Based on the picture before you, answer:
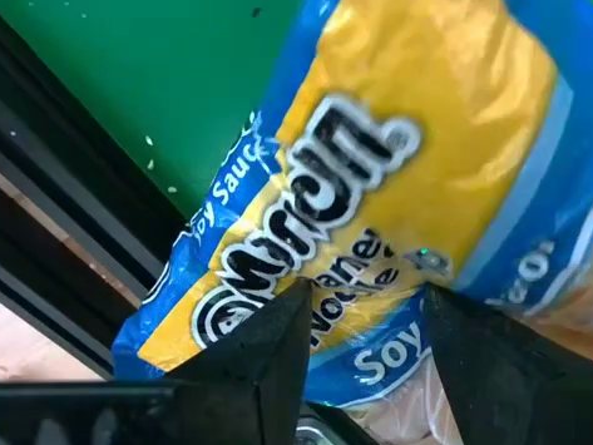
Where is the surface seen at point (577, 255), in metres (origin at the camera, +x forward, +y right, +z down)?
(0.076, 0.056, 0.007)

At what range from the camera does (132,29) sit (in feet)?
0.317

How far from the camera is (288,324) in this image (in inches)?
3.09

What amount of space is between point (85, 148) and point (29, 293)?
5.8cm

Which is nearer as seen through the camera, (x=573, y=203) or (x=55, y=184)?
(x=573, y=203)

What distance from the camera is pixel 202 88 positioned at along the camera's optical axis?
101mm

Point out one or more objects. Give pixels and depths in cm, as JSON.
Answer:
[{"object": "blue-and-yellow noodle packet", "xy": [393, 211], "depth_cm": 8.1}]

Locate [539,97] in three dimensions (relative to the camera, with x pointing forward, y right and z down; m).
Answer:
(0.068, 0.043, -0.022)

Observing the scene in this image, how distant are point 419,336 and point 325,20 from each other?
2.96 inches

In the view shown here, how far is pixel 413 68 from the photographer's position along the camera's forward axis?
6.9 cm

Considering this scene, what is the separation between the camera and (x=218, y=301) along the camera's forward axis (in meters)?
0.103

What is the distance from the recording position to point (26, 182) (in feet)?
0.358

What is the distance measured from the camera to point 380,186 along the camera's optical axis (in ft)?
0.260

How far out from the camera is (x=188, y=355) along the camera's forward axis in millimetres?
109

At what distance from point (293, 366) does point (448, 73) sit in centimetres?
6.2

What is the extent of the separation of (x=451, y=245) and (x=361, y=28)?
4.6cm

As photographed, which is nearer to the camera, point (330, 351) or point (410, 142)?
point (410, 142)
